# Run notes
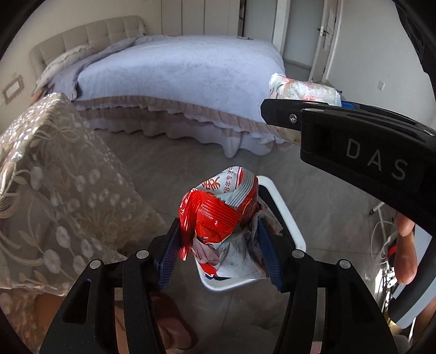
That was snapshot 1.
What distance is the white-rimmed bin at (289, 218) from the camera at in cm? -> 31.5
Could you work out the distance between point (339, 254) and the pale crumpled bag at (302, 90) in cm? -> 73.4
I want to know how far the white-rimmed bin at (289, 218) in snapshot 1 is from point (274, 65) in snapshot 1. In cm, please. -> 55.4
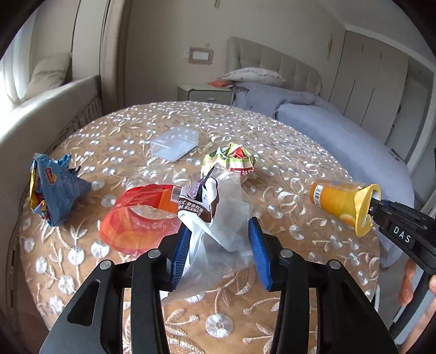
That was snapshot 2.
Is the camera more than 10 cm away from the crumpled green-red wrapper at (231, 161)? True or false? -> true
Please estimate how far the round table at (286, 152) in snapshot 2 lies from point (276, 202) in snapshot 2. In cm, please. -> 18.1
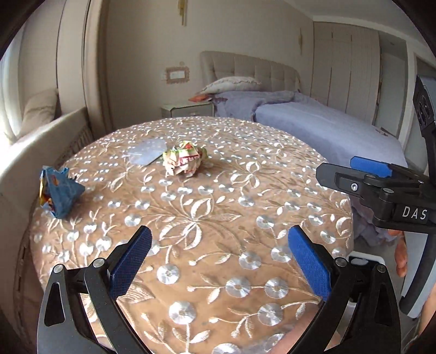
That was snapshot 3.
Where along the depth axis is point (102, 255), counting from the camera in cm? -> 15.6
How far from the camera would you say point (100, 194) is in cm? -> 25.0
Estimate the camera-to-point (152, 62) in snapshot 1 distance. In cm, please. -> 54.2
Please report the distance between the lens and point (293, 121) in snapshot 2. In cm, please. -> 102.3
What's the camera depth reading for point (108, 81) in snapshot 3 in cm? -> 116.2
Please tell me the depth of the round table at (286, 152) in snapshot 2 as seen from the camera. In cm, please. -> 37.0
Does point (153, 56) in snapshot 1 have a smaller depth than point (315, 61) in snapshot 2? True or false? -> true
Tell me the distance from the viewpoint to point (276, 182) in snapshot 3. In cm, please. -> 29.0
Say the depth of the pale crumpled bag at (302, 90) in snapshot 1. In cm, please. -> 8.3
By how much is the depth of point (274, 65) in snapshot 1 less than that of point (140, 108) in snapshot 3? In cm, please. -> 102.8
